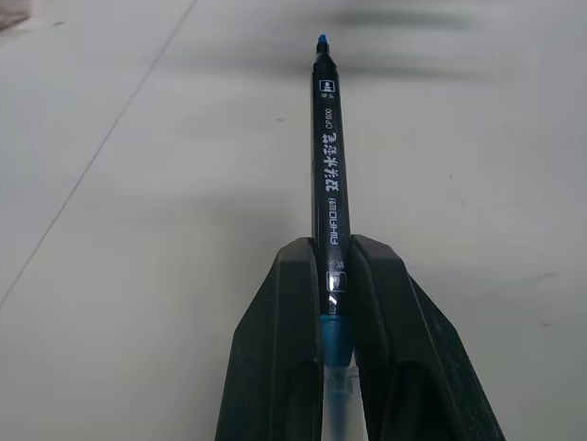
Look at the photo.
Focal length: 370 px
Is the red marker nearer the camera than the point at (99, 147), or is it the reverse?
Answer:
not in view
